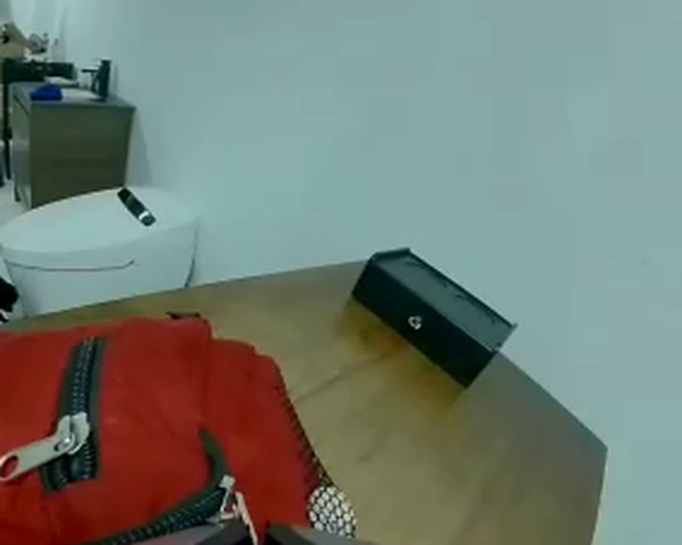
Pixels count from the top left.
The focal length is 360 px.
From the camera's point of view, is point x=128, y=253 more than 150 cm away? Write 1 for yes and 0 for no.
0
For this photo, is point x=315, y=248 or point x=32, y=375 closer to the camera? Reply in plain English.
The nearer one is point x=32, y=375.
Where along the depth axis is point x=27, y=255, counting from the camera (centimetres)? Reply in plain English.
Somewhere near 79 cm.
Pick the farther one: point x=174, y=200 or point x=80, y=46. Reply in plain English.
Point x=80, y=46, I'd say.
